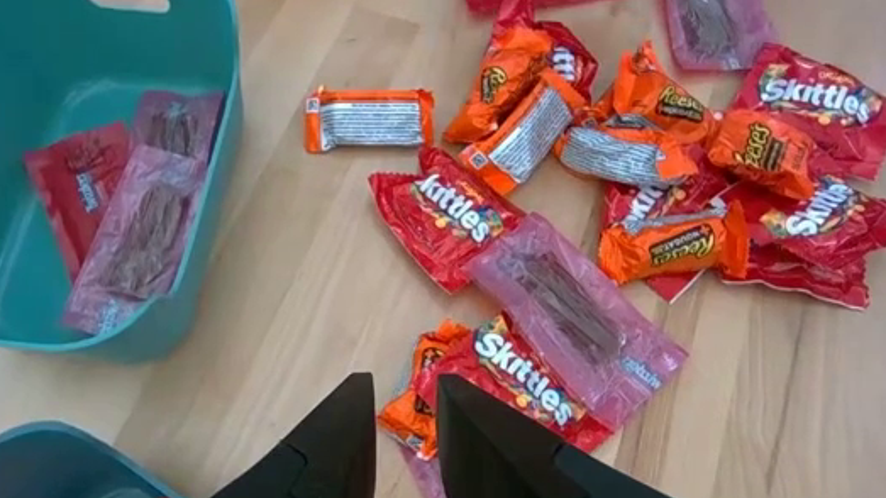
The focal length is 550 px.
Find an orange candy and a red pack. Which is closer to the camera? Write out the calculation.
Orange candy: pixel (680, 243), depth ≈ 28.0 cm
Red pack: pixel (800, 88), depth ≈ 32.1 cm
Compare the depths: 28.0 < 32.1
Answer: orange candy
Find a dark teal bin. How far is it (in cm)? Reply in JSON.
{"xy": [39, 70], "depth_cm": 32.1}
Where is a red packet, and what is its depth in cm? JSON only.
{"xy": [77, 170], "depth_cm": 31.8}
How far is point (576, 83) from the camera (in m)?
0.327
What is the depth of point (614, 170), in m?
0.298
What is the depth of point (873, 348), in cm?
28.2
